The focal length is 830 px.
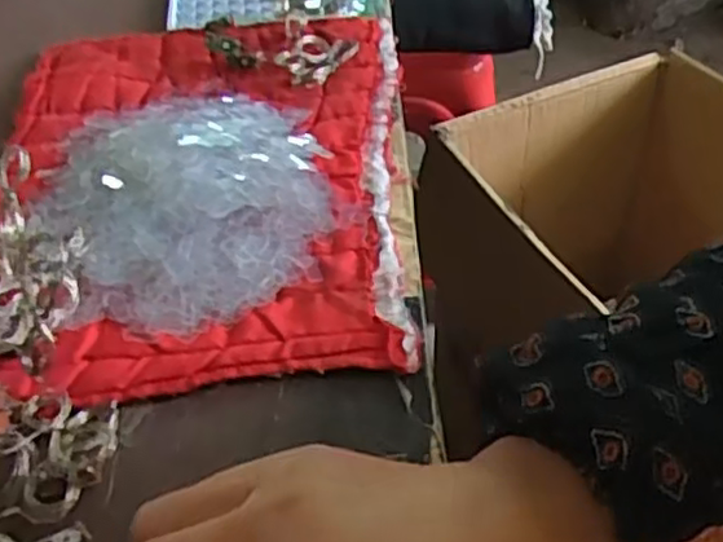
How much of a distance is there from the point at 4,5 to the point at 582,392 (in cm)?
56.4

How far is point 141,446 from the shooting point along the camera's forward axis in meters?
0.344

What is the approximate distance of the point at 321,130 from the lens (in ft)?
1.586

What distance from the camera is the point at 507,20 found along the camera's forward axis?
104.2 centimetres

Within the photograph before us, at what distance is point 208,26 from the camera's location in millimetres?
578

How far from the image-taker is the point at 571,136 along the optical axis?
0.957m

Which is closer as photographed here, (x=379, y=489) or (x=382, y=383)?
(x=379, y=489)

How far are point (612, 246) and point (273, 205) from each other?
776 mm

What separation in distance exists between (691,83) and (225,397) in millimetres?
795

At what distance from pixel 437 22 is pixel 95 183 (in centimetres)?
70.5

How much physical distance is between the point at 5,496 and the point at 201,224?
15.5cm

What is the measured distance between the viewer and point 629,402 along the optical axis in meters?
0.239

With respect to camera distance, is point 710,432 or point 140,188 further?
point 140,188

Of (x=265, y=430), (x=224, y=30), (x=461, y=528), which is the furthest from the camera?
(x=224, y=30)

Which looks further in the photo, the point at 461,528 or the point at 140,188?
the point at 140,188

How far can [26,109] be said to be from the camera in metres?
0.505

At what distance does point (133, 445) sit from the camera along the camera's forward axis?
0.343m

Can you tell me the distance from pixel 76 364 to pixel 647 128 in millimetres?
809

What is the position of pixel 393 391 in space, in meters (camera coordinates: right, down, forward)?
(0.014, 0.051, 0.355)

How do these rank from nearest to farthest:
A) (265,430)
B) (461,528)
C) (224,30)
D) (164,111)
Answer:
(461,528) < (265,430) < (164,111) < (224,30)

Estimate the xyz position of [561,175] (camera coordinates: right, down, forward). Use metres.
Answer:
(0.242, -0.115, 0.999)

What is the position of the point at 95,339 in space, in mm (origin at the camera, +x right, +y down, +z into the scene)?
(-119, 31, 375)

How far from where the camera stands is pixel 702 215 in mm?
1105
